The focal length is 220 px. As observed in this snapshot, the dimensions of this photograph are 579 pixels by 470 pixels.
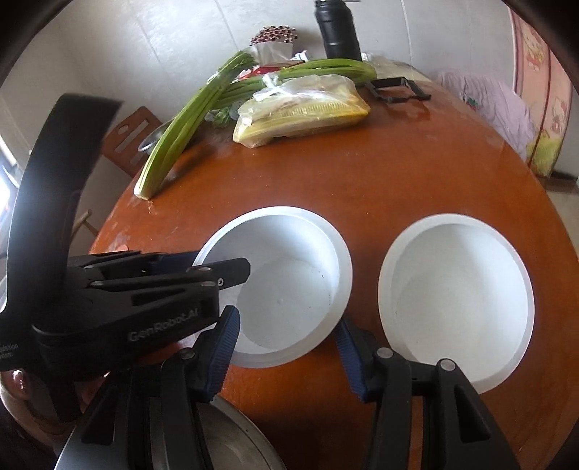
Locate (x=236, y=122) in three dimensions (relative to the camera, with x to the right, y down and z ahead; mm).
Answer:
(-114, -291, 424)

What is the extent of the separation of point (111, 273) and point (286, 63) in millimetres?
614

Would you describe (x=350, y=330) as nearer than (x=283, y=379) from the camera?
Yes

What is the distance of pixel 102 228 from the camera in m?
0.38

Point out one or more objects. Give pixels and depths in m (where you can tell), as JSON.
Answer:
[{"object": "black flask", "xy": [338, 32]}, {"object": "wooden chair", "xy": [126, 141], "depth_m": 0.829}, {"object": "steel bowl", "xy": [235, 441]}]

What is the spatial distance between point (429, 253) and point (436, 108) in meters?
0.37

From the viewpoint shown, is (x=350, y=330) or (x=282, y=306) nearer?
(x=350, y=330)

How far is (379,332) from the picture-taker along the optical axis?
0.14 meters

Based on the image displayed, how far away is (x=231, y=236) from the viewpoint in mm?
157

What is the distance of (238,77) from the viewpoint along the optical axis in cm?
39.6

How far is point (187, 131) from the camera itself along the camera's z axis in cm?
34.2

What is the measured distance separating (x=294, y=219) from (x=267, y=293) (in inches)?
2.23

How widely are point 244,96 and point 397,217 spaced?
406mm

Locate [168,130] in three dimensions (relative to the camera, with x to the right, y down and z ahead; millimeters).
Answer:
(-214, -221, 313)

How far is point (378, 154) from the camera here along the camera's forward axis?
24.1 centimetres

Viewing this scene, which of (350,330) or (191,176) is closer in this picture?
(350,330)

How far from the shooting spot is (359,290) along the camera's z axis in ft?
0.53

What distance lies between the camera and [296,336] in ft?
0.45
